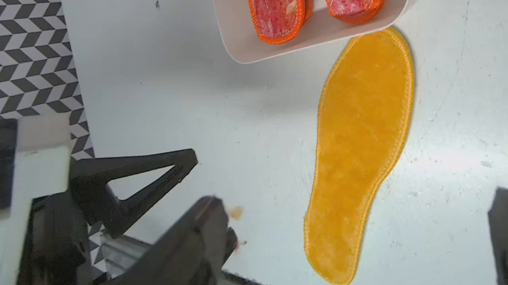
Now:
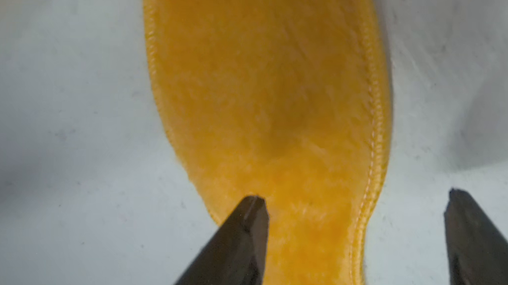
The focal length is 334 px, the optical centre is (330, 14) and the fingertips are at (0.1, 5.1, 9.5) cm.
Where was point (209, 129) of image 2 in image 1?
[328, 128]
